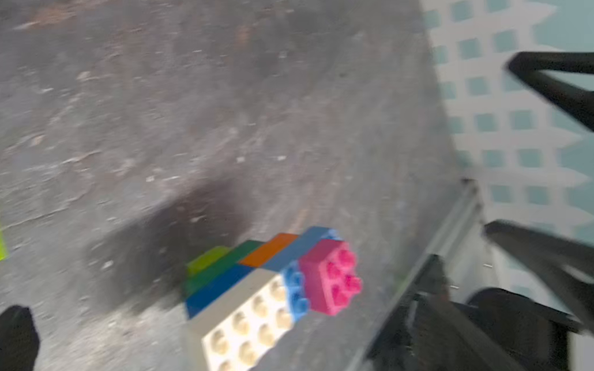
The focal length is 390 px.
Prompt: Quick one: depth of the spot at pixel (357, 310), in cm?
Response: About 46.5 cm

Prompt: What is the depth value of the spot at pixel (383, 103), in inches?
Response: About 20.8 in

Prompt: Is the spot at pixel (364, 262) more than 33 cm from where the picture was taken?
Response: Yes

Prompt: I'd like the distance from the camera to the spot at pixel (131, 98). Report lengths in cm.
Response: About 24.7 cm

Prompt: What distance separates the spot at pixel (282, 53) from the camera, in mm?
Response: About 372 mm

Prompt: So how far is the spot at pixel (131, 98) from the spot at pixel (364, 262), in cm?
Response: About 32.6 cm

